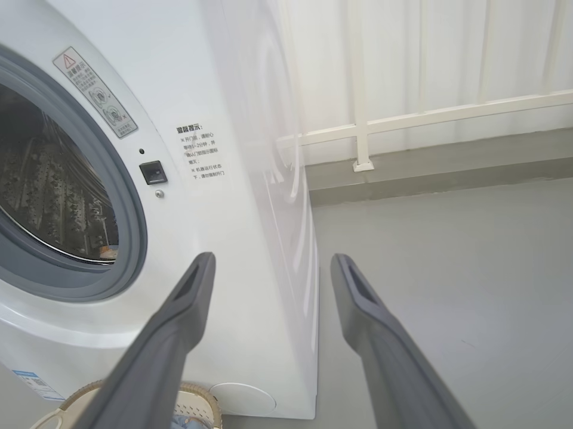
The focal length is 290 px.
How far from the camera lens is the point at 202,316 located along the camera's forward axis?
0.08m

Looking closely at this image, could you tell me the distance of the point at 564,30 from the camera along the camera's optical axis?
94.3cm

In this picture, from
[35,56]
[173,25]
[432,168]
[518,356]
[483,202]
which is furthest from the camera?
[432,168]

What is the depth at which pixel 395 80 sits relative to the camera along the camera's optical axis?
3.479ft

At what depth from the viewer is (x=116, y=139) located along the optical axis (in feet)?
0.88

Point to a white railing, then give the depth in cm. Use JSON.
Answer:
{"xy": [452, 112], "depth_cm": 107.7}

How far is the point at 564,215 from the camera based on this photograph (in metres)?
0.82

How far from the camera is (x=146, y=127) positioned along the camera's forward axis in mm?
259

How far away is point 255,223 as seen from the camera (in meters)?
0.28

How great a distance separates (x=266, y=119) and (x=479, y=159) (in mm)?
992

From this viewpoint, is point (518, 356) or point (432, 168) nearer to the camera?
point (518, 356)

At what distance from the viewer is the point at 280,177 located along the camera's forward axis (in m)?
0.39

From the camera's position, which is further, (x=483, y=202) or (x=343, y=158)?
(x=343, y=158)

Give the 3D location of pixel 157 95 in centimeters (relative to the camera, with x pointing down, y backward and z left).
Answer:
(-9.3, -22.7, 10.1)

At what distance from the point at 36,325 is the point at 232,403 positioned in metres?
0.34

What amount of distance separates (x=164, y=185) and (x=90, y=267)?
0.28m

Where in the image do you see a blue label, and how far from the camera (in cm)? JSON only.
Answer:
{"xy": [35, 382], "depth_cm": 51.2}

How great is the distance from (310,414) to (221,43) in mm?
511

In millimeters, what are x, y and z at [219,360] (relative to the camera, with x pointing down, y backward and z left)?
(206, -392, 94)
